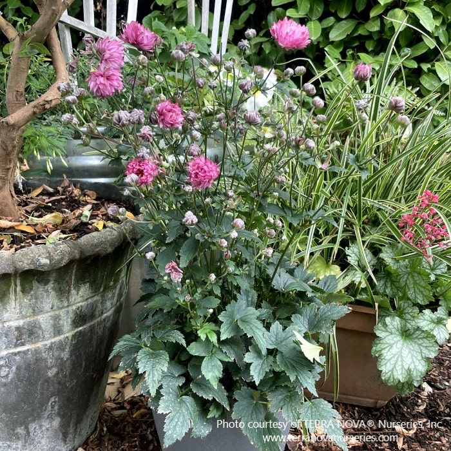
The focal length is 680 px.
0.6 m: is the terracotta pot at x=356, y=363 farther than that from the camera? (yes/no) yes
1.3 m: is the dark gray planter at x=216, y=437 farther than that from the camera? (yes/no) no
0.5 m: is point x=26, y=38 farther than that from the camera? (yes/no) yes
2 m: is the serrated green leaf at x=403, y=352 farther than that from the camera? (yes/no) no
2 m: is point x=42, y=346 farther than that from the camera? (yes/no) no
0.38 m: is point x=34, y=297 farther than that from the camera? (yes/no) yes
